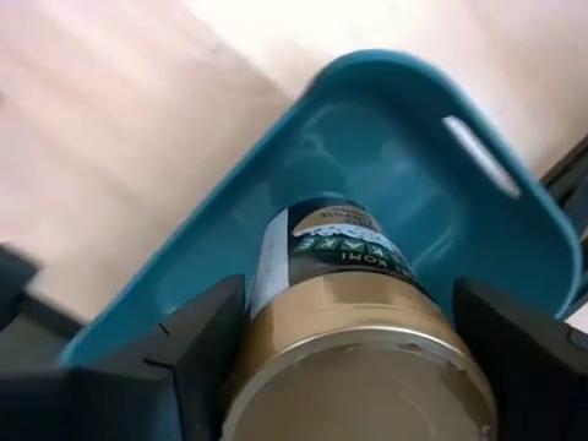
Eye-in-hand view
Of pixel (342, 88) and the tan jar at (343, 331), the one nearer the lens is the tan jar at (343, 331).
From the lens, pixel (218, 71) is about 204 millimetres away.
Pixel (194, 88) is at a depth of 207 millimetres.
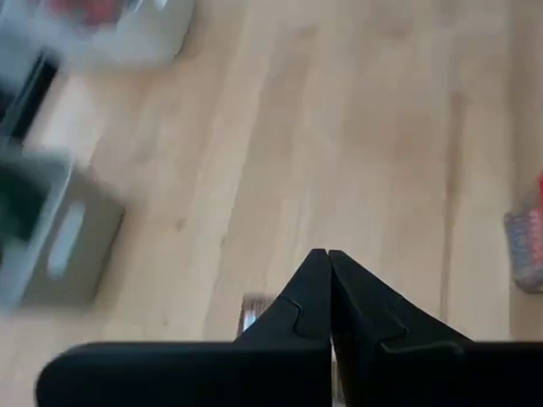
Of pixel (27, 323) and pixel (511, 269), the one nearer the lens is pixel (511, 269).
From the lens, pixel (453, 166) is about 305 millimetres away.
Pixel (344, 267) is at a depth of 89 millimetres.
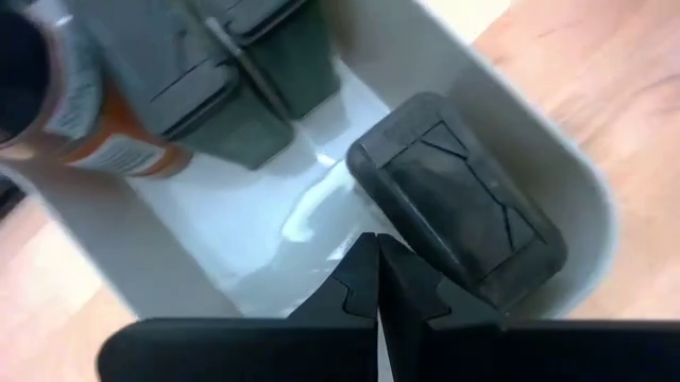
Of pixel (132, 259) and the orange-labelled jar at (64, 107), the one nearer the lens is the orange-labelled jar at (64, 107).
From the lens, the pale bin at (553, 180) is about 102 millimetres away.
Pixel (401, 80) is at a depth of 139 millimetres.
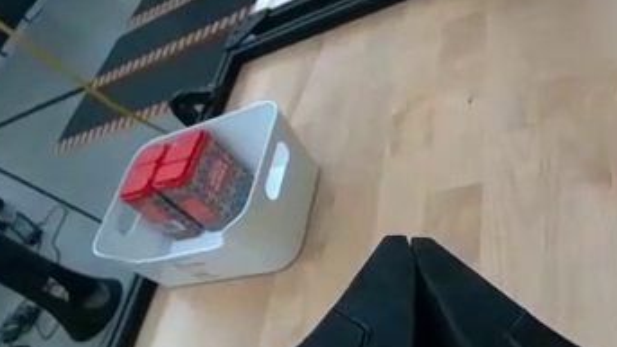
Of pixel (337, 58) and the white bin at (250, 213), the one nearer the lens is the white bin at (250, 213).
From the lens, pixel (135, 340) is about 576 millimetres away.
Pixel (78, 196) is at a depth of 2838 millimetres.
